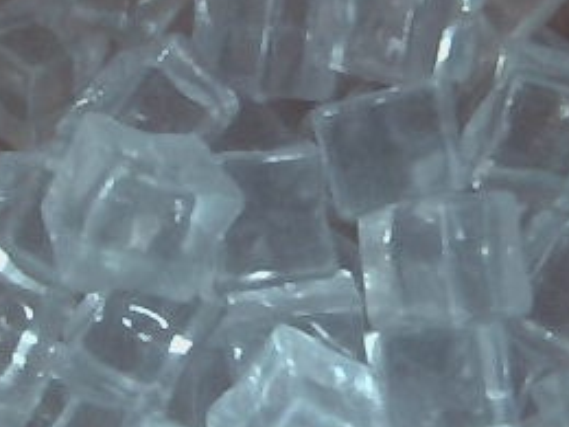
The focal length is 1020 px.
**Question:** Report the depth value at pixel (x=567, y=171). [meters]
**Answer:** approx. 0.186 m

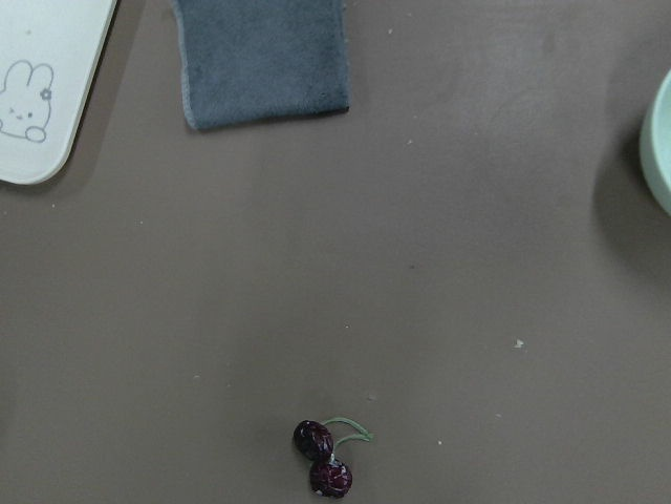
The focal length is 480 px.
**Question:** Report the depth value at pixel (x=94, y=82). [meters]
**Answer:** approx. 0.380 m

